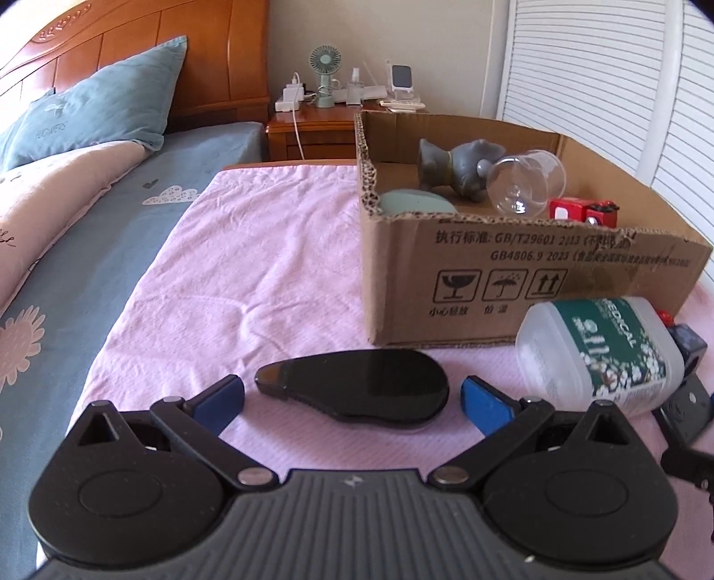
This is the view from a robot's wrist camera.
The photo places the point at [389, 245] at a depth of 12cm.
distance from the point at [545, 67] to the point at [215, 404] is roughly 114cm
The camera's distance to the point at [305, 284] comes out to 21cm.
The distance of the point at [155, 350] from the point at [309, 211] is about 17cm.
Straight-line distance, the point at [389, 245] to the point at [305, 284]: 9cm.
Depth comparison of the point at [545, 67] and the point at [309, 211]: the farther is the point at [545, 67].
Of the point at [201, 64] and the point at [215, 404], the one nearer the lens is the point at [215, 404].
